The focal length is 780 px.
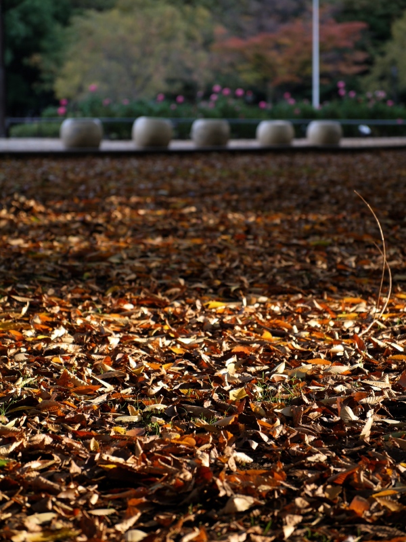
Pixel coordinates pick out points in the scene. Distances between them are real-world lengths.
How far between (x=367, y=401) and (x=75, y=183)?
33.4 ft

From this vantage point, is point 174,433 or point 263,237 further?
point 263,237

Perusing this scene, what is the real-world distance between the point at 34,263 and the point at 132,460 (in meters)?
4.05

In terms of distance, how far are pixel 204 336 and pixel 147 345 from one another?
393 millimetres

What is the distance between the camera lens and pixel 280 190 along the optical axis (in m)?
12.5

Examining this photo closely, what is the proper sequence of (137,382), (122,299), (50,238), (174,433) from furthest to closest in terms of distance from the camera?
(50,238) → (122,299) → (137,382) → (174,433)

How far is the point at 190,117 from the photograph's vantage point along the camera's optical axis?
29281 millimetres

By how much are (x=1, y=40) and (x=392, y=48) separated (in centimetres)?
2232

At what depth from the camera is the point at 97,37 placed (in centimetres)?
3391

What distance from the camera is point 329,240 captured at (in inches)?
316

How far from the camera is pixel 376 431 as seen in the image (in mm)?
3379

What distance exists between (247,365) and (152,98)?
112ft

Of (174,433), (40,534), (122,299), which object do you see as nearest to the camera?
(40,534)

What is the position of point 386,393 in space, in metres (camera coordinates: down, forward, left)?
(0.60, 3.78, -0.89)

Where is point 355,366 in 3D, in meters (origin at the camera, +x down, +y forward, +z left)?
(0.51, 4.15, -0.81)

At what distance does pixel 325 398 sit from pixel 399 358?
817mm

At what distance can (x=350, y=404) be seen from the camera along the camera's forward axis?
3639 millimetres

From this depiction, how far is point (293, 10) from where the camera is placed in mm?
40625

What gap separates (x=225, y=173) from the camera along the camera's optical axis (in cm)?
1542

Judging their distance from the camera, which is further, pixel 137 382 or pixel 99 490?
pixel 137 382

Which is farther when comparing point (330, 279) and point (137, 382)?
point (330, 279)

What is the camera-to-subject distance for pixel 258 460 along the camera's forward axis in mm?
3117

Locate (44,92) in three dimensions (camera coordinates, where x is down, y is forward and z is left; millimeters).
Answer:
(-9527, 41562, 8478)
